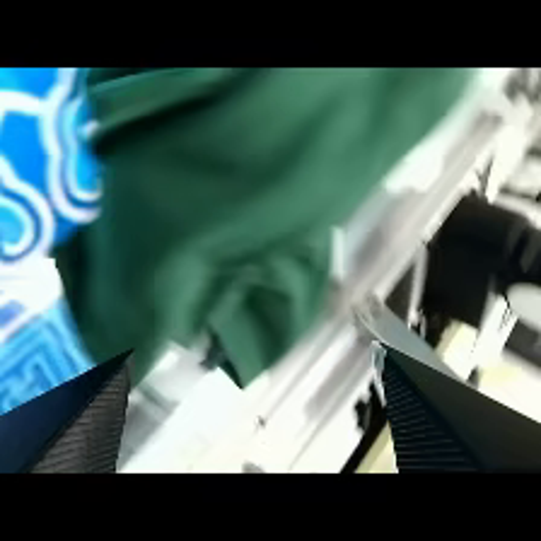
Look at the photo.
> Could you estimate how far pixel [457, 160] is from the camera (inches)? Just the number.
25.1
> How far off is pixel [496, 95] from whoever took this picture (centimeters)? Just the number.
66.6
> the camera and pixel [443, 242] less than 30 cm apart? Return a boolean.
False
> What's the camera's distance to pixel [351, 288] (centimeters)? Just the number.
52.8
